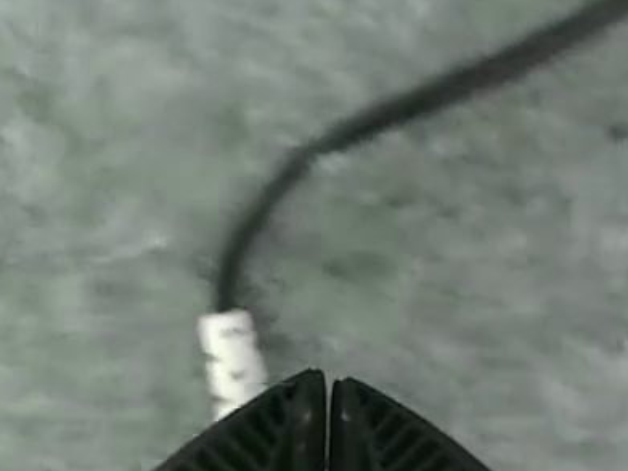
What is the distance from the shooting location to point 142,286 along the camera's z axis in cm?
13.0

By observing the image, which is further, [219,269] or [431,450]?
[219,269]

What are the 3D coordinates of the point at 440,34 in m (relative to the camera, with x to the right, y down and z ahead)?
(0.021, -0.033, 0.121)

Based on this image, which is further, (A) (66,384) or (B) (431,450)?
(A) (66,384)

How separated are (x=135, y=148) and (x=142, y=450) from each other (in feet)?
0.183

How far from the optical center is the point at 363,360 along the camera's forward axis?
0.439 feet

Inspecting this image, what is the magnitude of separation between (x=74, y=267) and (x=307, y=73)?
5.1 cm

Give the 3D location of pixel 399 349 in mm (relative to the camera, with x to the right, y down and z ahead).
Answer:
(16, 21, 133)

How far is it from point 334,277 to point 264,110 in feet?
0.103

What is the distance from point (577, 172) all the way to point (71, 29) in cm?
8.7

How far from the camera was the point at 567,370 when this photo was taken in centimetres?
13.5

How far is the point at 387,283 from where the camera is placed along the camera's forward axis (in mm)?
130

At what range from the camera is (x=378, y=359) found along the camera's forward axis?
13.4cm

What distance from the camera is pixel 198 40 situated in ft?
0.396

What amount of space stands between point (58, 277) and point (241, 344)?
0.108 feet

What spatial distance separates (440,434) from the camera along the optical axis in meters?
0.107

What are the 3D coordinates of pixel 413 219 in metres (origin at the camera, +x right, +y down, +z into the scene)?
(0.018, -0.003, 0.128)

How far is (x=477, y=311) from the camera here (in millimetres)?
132

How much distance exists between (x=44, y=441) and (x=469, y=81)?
9.9 centimetres

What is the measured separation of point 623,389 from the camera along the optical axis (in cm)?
13.7
